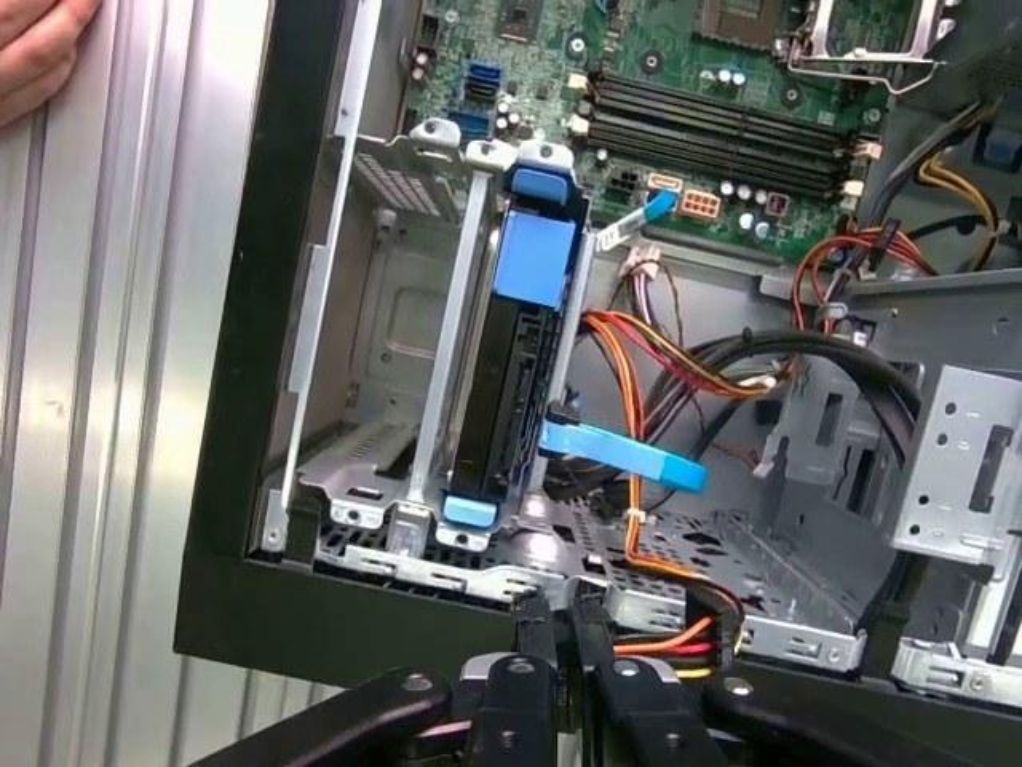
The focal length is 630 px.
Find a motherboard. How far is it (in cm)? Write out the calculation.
Position in the image: (719, 114)
Endpoints: (410, 55), (879, 146)
Size in the image = sqrt((879 - 410)^2 + (146 - 55)^2) = 478 px
Actual size ≈ 24.3 cm
Depth = focal length * actual size / size in the image = 630 * 24.3 / 478 = 32.0 cm
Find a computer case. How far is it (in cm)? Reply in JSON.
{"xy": [224, 528], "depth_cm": 19.2}
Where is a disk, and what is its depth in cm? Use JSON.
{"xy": [510, 376], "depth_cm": 20.8}
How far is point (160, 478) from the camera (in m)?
0.372
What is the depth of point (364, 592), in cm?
19.4
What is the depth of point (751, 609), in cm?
22.8
